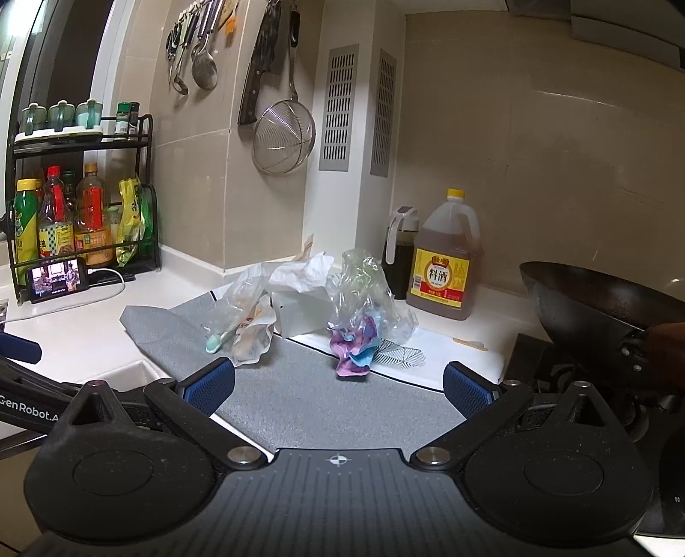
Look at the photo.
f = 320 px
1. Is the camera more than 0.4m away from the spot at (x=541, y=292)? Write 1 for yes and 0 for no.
0
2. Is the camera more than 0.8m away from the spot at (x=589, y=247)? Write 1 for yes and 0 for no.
0
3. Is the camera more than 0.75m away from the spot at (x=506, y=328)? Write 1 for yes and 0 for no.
0
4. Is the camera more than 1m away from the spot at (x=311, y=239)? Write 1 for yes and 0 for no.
0
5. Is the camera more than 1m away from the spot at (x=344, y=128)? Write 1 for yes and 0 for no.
0
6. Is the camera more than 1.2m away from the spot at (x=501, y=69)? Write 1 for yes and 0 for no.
0
